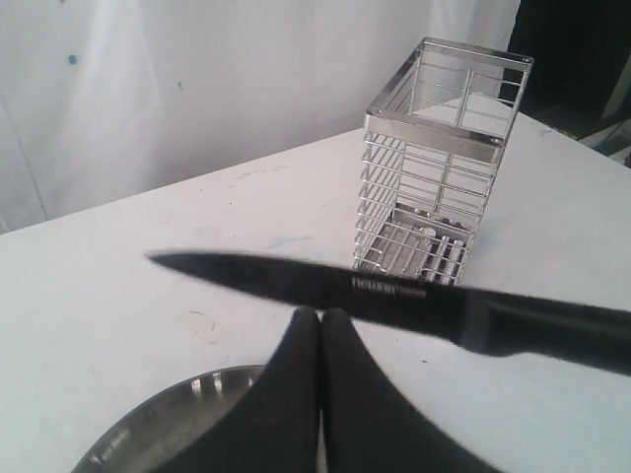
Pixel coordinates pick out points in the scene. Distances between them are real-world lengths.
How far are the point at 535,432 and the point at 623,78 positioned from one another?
8.008 feet

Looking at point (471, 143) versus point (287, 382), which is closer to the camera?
point (287, 382)

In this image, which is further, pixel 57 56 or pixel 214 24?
pixel 214 24

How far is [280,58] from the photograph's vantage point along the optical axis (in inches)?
27.49

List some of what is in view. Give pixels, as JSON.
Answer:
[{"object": "wire holder", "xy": [438, 187]}, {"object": "blade", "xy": [325, 287]}]

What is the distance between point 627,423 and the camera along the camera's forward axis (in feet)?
1.327

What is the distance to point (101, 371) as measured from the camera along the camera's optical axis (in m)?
0.429

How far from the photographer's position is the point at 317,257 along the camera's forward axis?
21.98 inches

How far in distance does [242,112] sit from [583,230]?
1.600 ft

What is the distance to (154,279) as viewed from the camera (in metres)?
0.523

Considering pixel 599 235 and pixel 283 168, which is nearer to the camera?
pixel 599 235

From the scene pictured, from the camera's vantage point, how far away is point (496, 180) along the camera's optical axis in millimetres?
717

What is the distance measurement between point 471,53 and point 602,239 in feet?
1.002

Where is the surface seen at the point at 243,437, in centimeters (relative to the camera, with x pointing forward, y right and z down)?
(6.7, -1.0, 3.0)

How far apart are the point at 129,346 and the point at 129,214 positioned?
0.212 metres

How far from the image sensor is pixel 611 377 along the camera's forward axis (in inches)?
17.36

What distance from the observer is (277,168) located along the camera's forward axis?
0.716m

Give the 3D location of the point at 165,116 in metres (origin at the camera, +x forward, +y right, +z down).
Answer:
(0.655, -0.200, -0.132)
